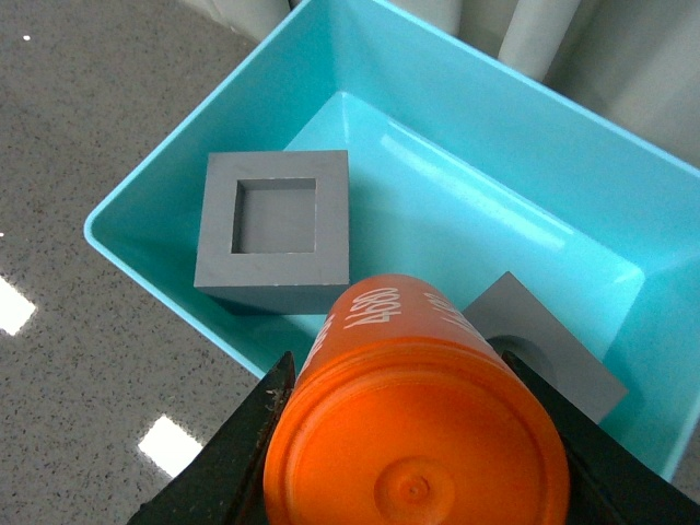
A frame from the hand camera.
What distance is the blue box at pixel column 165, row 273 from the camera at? I'd say 26.9 cm.
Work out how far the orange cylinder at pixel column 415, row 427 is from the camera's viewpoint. The camera is 6.4 cm from the orange cylinder at pixel column 415, row 427.
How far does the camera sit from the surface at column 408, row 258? Estimated at 33.5 cm.
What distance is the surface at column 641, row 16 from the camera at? 23.7 cm from the camera.
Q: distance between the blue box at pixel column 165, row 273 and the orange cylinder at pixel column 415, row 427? Best guess: 24.1 cm.
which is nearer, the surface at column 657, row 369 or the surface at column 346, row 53 The closer one is the surface at column 657, row 369.
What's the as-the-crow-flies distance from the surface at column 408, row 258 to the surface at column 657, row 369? 17.2 cm or so.
